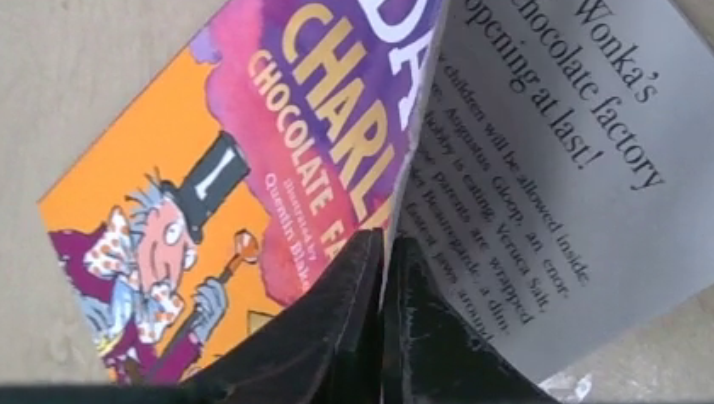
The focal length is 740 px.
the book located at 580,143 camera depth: 16.6 cm
